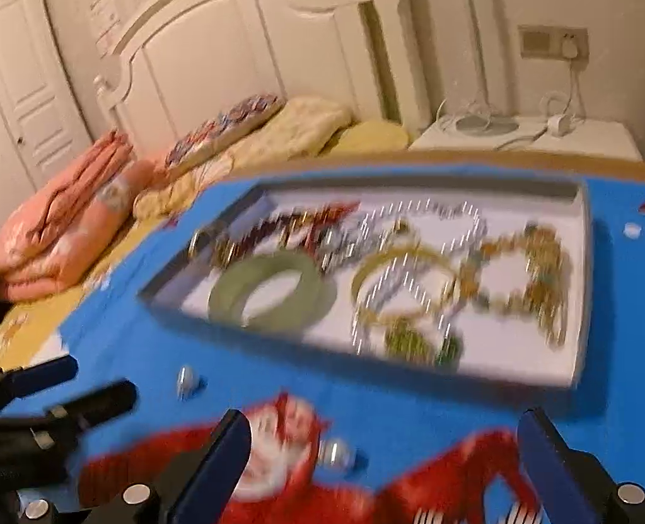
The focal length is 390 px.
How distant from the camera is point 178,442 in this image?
0.634ft

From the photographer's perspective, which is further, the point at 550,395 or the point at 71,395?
the point at 71,395

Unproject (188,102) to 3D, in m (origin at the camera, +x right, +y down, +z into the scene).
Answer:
(-0.546, -0.641, 1.401)

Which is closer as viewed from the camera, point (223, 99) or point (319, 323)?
point (319, 323)

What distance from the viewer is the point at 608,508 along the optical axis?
5.1 centimetres

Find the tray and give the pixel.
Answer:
(420, 188)

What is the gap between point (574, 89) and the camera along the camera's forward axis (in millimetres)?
762

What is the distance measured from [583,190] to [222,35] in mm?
1283

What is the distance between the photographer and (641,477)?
0.097 m

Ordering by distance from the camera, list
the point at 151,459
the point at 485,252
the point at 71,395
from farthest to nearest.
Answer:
1. the point at 71,395
2. the point at 485,252
3. the point at 151,459

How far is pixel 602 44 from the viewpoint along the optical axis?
2.129 ft

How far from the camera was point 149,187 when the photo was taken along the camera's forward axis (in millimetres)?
1195

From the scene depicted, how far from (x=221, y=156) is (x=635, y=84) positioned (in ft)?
3.457

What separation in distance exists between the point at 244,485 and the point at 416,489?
8.0 cm

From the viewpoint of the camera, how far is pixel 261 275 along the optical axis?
28.4cm

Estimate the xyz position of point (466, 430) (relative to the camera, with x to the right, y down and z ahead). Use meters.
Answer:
(0.061, 0.072, 0.148)

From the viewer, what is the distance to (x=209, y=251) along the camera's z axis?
330 mm

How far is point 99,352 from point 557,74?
1.056m
